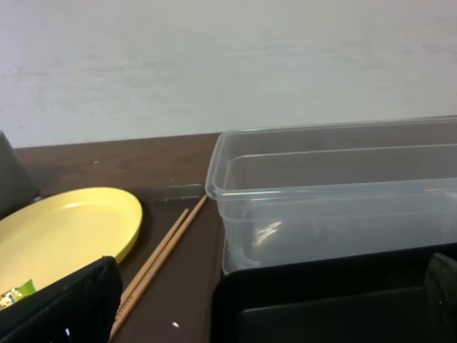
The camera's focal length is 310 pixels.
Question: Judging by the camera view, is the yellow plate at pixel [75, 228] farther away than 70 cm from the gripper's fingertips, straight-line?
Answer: No

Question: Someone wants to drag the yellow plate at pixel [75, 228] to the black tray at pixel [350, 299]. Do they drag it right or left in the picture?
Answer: right

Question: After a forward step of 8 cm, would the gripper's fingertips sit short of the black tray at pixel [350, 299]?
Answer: Yes

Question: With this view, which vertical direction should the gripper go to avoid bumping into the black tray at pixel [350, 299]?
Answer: up

